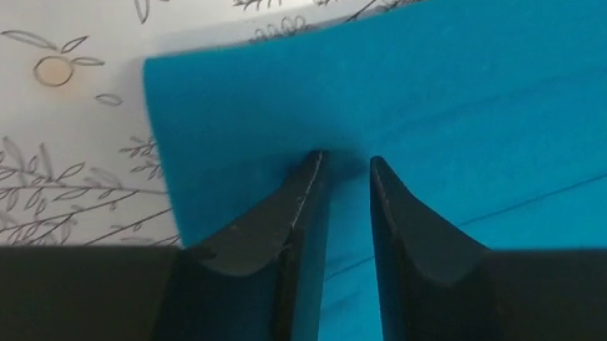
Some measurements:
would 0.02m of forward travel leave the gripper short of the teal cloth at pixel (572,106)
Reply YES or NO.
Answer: YES
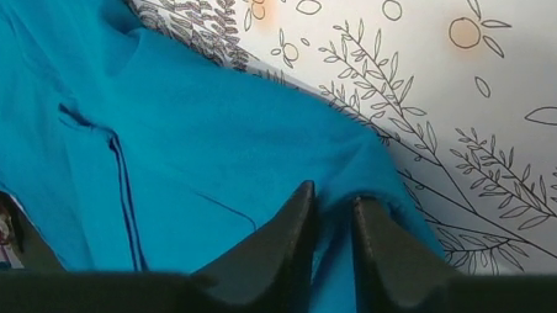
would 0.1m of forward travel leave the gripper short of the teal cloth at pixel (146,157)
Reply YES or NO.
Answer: NO
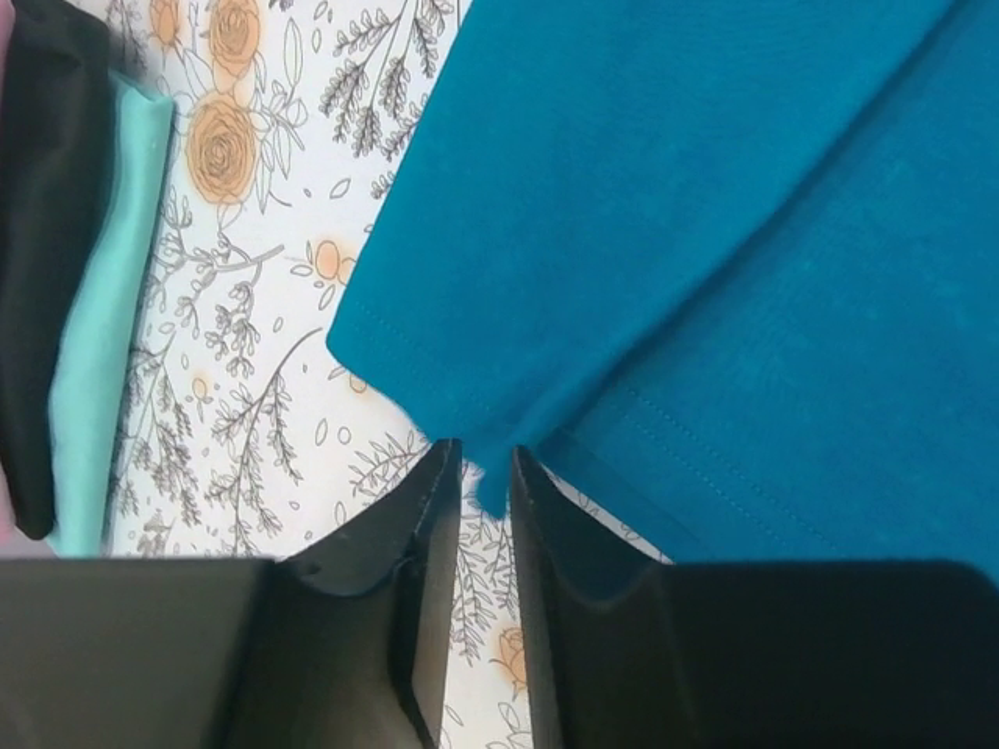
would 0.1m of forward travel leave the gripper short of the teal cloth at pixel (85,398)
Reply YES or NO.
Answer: NO
